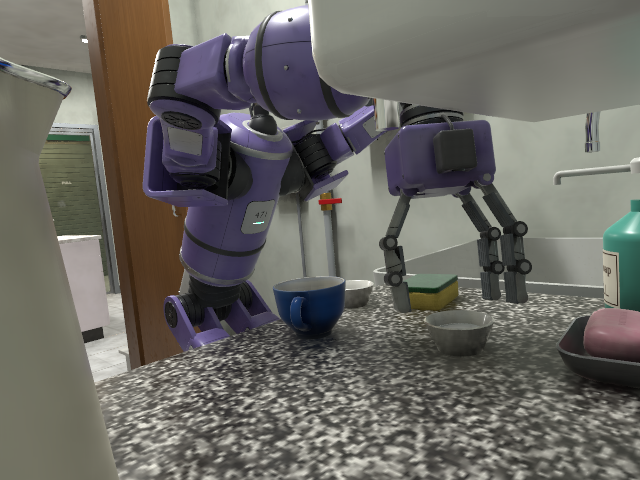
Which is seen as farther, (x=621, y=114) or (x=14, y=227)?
(x=621, y=114)

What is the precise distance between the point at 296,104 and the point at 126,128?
1.700 m

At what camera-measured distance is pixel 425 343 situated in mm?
482

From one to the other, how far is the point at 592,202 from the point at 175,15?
2.080 metres

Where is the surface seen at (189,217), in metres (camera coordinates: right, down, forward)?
(-0.343, -0.059, 1.191)

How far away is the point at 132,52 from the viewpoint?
184.0cm

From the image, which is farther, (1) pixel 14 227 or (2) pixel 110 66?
(2) pixel 110 66

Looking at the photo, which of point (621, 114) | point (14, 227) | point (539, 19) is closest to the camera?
point (14, 227)

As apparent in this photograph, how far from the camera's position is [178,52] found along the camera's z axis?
59.3 cm

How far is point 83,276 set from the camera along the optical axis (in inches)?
145.17

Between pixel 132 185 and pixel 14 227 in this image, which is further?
pixel 132 185

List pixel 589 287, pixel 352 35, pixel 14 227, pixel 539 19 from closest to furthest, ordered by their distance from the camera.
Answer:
pixel 14 227 < pixel 539 19 < pixel 352 35 < pixel 589 287

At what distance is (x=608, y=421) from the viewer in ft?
0.989

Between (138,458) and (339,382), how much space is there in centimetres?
17.1

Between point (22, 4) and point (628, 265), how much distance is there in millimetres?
4649

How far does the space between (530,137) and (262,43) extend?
107.0cm

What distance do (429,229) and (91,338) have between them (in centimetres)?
323.8

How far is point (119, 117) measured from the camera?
198.4 centimetres

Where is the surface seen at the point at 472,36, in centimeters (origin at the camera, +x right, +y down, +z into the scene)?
(5.2, -7.0, 15.5)

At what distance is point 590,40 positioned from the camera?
15.4cm

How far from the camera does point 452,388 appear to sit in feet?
1.215

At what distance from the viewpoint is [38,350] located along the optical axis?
11.6cm

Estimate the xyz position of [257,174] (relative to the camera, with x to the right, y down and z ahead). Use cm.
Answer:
(-15.0, -15.7, 108.6)
